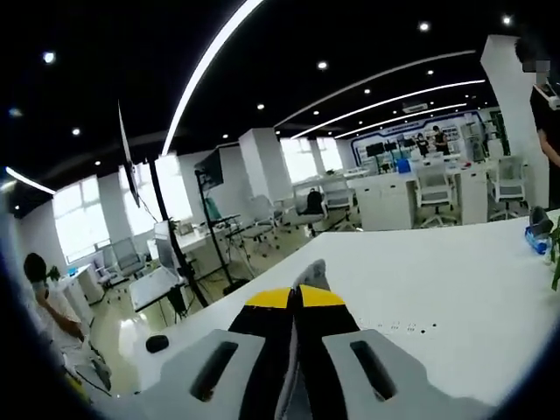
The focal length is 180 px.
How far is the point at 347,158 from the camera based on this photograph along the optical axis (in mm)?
5459

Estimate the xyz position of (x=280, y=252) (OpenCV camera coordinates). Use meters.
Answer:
(-0.147, 0.785, 2.914)

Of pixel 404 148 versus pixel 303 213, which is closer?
pixel 303 213

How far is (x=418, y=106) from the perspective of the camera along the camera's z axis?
4272 mm

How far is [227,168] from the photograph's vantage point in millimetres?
4857

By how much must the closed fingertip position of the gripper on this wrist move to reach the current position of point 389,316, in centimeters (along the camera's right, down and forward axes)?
(24.2, 22.9, 22.5)

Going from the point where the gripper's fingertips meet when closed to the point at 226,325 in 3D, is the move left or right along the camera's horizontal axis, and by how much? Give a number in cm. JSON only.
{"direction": "left", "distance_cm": 21.6}

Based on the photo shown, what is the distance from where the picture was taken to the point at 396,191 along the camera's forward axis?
2.215m

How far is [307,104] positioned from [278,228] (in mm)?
2945

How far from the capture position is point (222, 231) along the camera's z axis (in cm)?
220.0

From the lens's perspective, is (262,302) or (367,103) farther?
(367,103)

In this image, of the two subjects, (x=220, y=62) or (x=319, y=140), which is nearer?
(x=220, y=62)

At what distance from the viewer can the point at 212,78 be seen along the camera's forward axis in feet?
7.388

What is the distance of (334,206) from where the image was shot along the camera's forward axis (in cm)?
280.8

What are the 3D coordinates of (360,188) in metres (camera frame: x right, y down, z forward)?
(1.053, -0.228, 2.623)

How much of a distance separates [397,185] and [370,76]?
2.358m

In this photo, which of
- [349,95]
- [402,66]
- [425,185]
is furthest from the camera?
[349,95]

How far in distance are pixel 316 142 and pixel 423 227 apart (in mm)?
4132

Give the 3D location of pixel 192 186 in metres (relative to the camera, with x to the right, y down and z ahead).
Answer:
(-2.478, -0.435, 4.276)

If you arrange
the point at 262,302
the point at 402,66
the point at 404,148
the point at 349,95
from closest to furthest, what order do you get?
the point at 262,302
the point at 402,66
the point at 349,95
the point at 404,148

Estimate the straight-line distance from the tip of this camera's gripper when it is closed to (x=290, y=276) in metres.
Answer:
0.649

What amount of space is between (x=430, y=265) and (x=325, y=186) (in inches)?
100.44

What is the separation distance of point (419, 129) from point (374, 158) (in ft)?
6.849

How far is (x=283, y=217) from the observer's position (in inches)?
149.64

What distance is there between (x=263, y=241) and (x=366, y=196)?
216.6 cm

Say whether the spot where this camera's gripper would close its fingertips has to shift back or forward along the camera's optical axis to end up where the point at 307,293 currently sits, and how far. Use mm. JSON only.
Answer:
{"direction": "back", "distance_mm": 31}

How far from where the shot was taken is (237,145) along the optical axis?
201.75 inches
